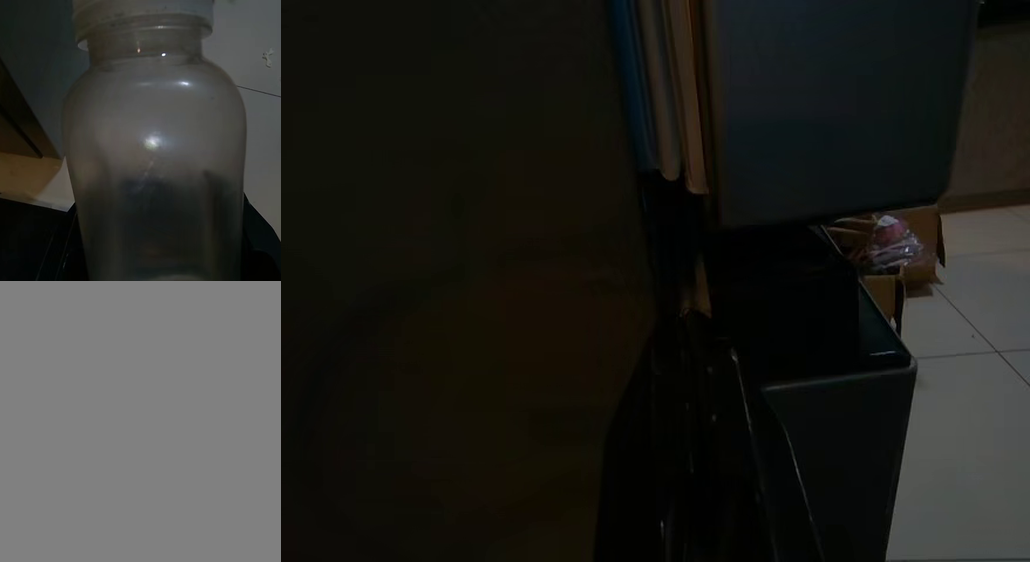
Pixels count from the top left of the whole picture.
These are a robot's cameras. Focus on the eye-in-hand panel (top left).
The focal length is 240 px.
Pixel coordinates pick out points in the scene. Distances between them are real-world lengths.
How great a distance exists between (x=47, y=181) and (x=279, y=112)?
81.8 cm

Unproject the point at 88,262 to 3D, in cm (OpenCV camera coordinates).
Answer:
(-1.5, 3.5, 6.8)

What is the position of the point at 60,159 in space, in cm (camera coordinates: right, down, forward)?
(-23.0, 5.5, 68.0)

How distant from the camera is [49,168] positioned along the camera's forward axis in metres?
0.675

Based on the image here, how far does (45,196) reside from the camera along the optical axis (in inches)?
25.39

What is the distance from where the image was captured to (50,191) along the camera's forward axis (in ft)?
2.140

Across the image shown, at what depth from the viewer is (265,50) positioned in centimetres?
95.3

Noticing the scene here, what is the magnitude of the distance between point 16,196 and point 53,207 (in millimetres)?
106

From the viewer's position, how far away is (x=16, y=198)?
63.6cm

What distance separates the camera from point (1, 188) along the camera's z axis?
641 mm

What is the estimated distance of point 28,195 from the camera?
64.2 centimetres

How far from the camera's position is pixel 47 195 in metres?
0.647
